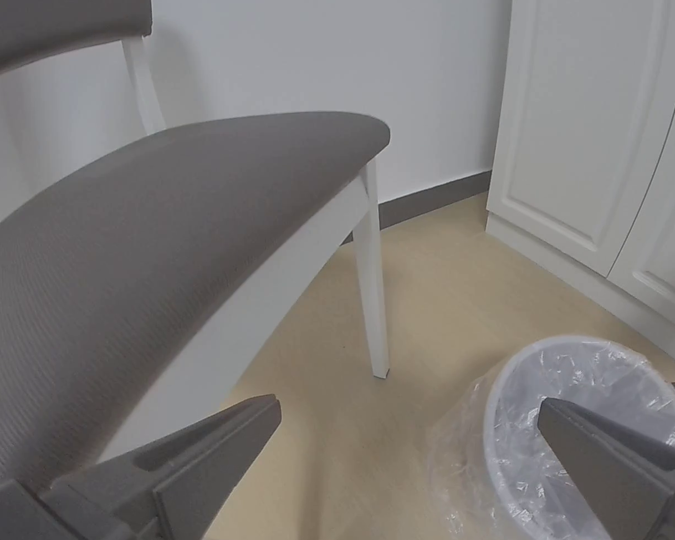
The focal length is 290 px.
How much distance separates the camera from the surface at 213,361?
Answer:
I'd estimate 12.4 cm.
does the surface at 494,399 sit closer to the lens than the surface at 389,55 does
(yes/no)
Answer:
yes
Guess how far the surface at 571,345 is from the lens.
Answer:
Roughly 24.0 cm from the viewpoint.
